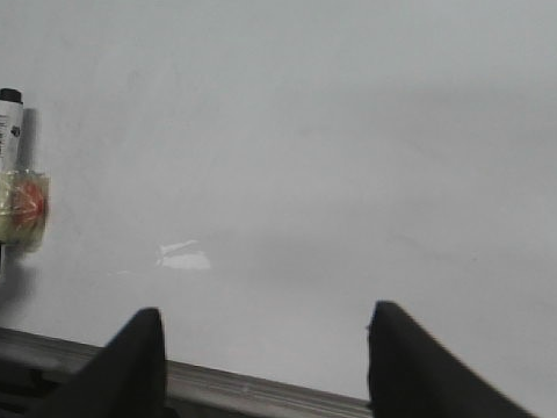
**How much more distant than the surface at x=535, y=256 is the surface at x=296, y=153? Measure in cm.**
4.6

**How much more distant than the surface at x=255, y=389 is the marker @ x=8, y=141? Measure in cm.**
5.6

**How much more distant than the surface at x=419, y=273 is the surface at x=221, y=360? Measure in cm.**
4.6

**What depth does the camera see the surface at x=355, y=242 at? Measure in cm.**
28.6

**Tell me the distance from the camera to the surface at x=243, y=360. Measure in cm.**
31.3

